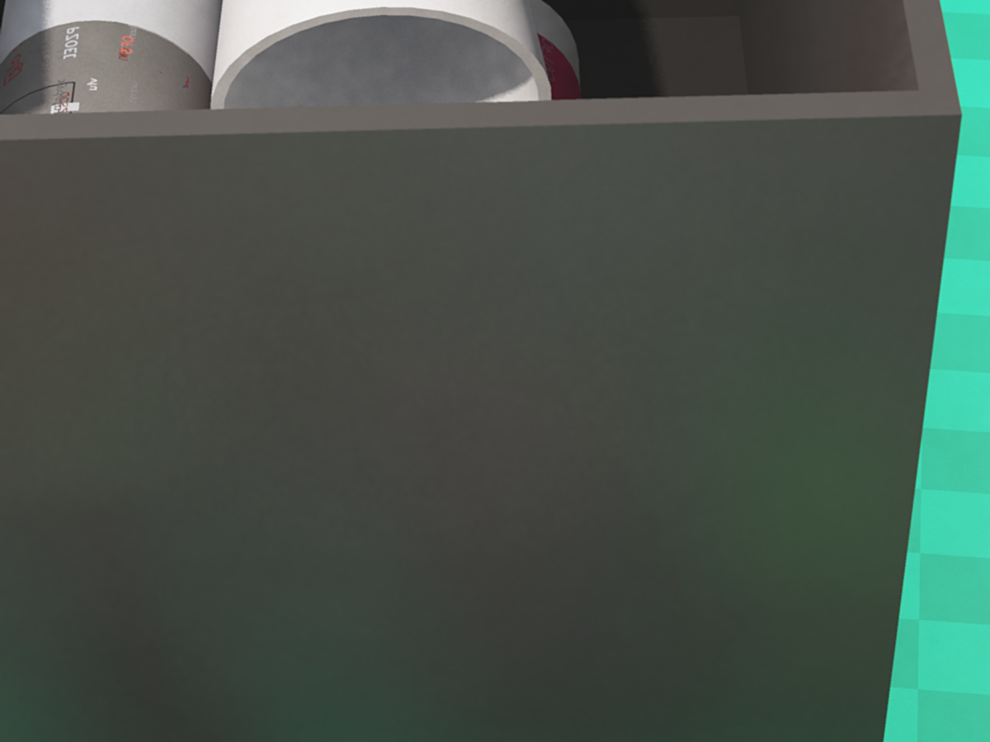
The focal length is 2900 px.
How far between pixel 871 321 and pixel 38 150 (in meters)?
0.148

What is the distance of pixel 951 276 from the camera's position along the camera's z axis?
0.764 metres

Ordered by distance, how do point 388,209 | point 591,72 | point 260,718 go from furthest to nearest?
point 591,72 > point 260,718 > point 388,209

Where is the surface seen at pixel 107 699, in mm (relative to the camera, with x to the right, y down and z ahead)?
(-78, 67, 586)

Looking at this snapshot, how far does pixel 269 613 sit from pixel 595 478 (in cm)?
7.4

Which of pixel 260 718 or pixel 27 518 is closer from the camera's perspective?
pixel 27 518

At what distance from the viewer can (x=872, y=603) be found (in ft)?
1.862

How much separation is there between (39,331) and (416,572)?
0.306 feet

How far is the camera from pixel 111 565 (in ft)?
1.823

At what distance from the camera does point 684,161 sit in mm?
483

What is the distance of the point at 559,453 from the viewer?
535 millimetres

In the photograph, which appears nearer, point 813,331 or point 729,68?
point 813,331

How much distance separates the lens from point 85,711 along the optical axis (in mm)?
589

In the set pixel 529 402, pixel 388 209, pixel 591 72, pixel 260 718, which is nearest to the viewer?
pixel 388 209

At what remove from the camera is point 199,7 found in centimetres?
77.0

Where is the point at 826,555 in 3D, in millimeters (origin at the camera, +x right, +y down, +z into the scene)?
(64, 35, 557)

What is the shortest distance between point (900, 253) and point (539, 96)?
0.184 metres

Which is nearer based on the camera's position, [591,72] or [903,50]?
[903,50]

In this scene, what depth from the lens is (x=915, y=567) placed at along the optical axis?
2.281 feet

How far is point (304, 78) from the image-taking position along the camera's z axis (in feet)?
2.315

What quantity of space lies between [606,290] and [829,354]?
0.043 metres

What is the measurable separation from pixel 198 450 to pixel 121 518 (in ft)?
0.080

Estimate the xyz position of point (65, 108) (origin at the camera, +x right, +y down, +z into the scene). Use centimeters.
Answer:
(-10.7, -6.5, 72.1)
